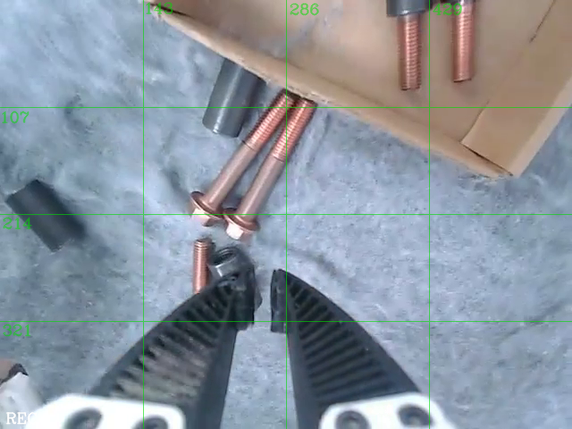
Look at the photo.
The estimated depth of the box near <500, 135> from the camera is 6.7 inches.
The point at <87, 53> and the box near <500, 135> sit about 7.3 inches from each other.
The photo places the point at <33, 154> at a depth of 7.8 inches.
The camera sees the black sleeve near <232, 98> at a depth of 6.9 inches.
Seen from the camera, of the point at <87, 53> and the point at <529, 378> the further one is the point at <529, 378>.
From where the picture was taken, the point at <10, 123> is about 7.6 inches away.
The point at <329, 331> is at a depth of 4.1 inches.
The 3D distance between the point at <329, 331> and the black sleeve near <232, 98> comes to 4.5 inches.
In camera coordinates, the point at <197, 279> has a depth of 8.4 inches.
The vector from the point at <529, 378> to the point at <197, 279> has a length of 8.2 inches.
